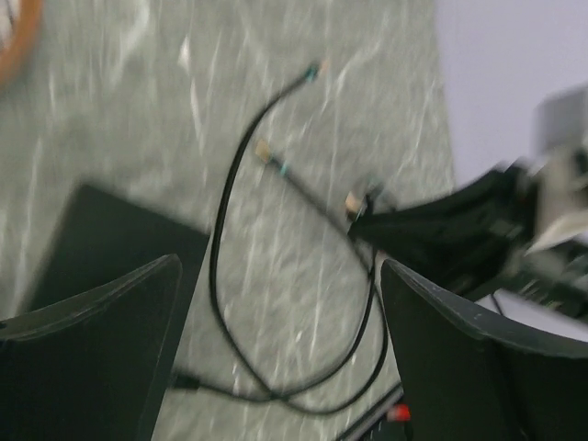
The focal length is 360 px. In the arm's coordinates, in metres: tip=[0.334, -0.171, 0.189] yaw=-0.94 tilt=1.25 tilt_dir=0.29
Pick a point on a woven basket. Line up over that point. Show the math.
Woven basket: at (23, 32)
Going straight down, the gripper lands at: (126, 279)
Offset right in the picture ≈ -0.088 m
Offset up in the picture ≈ 0.131 m
Picture right, in the arm's axes = (cos(yaw), sin(yaw)) = (cos(-0.94), sin(-0.94)) = (0.590, -0.808)
Picture up, in the arm's axes = (-sin(yaw), cos(yaw)) = (0.808, 0.590)
Move = offset right * picture right + offset up * picture up = -0.088 * (0.590, -0.808) + 0.131 * (0.808, 0.590) = (0.054, 0.148) m
New position = tip + move = (0.334, -0.171) + (0.054, 0.148) = (0.388, -0.023) m
Distance to move = sqrt(0.054^2 + 0.148^2) = 0.158 m
Lined up before the move (within 0.02 m)? 0.158 >= 0.02, so no
